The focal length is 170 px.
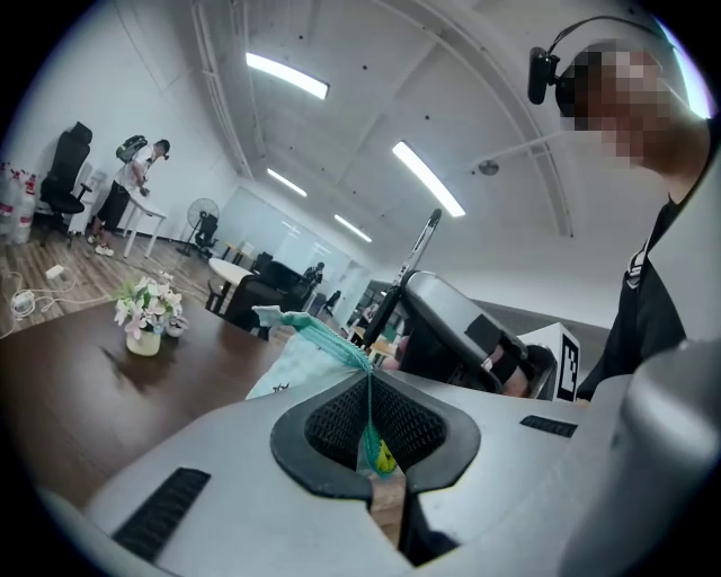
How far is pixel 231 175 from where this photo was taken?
3.533 meters

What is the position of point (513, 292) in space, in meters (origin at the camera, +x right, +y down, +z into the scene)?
(2.169, 0.077, 2.063)

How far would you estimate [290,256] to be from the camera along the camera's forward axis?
16.349 ft

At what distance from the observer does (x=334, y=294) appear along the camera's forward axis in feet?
18.545

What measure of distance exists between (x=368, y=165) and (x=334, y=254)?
3060 mm

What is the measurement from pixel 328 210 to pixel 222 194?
3314 mm

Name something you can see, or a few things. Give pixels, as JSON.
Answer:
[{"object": "pouch", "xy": [296, 352]}]

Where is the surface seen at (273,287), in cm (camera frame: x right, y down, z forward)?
(-63.6, 0.5, 107.7)

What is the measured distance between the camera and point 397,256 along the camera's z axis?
5.544 metres

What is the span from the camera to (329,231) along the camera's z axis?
17.963 ft

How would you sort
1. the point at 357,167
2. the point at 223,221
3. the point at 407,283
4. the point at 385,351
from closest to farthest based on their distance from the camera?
the point at 407,283
the point at 385,351
the point at 357,167
the point at 223,221

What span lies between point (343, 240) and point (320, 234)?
2.602 feet

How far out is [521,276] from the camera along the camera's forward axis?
204.6 cm

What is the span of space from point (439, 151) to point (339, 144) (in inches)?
82.49

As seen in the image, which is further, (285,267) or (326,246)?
(326,246)

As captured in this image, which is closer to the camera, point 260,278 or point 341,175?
point 260,278

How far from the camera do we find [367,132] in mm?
2404

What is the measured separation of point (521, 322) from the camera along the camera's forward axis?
209.4 centimetres
